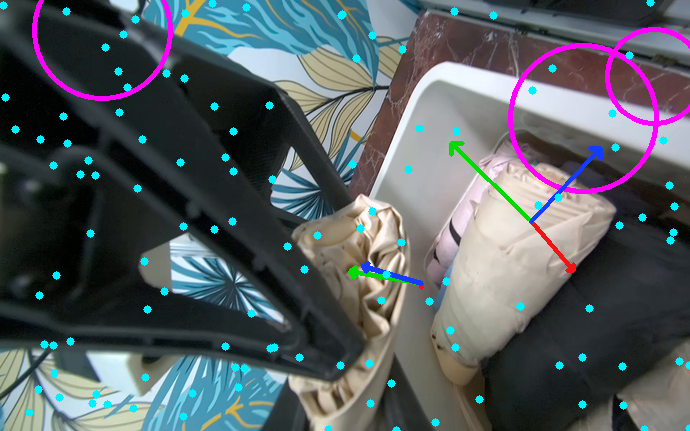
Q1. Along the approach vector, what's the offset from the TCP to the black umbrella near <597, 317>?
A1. 0.025 metres

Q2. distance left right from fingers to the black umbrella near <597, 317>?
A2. right by 0.128 metres

